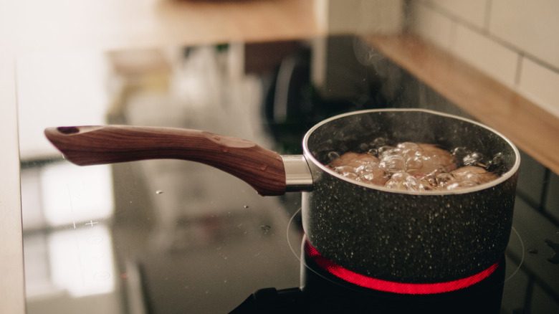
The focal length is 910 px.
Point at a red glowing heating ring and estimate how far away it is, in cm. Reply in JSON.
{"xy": [395, 285], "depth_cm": 67.1}
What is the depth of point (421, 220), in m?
0.628
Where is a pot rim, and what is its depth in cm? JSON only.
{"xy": [412, 192], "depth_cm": 62.1}
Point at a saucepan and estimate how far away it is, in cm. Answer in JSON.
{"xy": [342, 198], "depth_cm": 64.7}
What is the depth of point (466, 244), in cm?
64.0
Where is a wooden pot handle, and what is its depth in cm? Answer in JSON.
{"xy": [171, 147], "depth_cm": 65.8}
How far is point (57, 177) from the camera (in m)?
0.841
